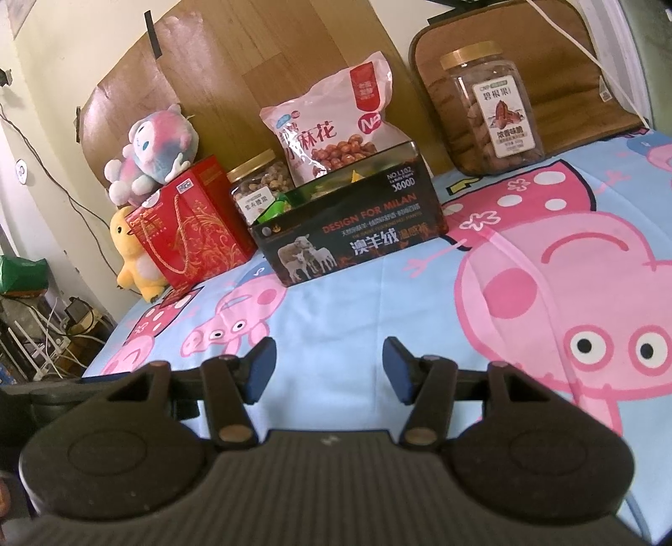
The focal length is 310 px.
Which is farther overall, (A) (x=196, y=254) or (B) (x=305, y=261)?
(A) (x=196, y=254)

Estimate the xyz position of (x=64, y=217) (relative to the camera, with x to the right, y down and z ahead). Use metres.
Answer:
(-0.734, -0.149, 0.623)

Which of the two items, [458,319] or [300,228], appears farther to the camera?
[300,228]

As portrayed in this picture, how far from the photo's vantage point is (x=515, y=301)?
0.590 feet

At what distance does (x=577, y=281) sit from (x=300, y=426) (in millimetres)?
209

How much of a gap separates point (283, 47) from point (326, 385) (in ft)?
1.700

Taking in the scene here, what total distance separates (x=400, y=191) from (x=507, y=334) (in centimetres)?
16.4

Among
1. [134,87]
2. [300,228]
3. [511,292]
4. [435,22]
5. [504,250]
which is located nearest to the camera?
[511,292]

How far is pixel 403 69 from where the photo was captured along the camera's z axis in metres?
0.424

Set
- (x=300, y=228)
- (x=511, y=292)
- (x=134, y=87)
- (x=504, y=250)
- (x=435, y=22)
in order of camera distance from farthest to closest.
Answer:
(x=134, y=87), (x=435, y=22), (x=300, y=228), (x=504, y=250), (x=511, y=292)

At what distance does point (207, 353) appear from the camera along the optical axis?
0.310 m

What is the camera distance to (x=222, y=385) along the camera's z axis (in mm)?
76

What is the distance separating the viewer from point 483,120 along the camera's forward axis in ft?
1.023

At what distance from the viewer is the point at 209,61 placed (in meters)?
0.455

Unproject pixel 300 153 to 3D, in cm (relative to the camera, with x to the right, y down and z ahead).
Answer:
(-4.5, -18.3, 45.9)

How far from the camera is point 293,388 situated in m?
0.218

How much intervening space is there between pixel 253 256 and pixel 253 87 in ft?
1.009

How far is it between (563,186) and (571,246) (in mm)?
109

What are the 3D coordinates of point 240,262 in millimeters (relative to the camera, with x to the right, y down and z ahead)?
(-155, -15, 534)

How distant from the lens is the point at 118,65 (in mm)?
463

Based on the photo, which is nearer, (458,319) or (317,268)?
(458,319)

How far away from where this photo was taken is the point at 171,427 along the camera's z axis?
0.175 feet

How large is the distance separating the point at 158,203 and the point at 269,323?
0.344m
